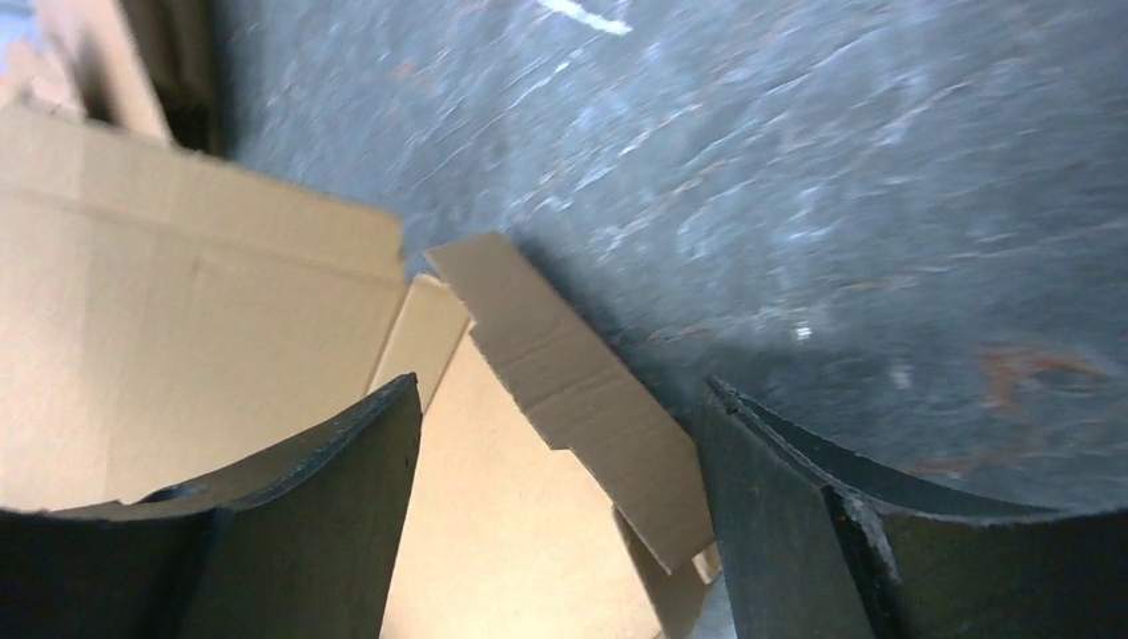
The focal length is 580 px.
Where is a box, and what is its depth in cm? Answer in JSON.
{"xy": [213, 313], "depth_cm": 19.4}
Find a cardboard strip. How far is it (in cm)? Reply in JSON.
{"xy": [593, 413], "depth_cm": 16.0}
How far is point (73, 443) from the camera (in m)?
0.194
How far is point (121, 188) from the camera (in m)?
0.168
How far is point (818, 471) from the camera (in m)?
0.083
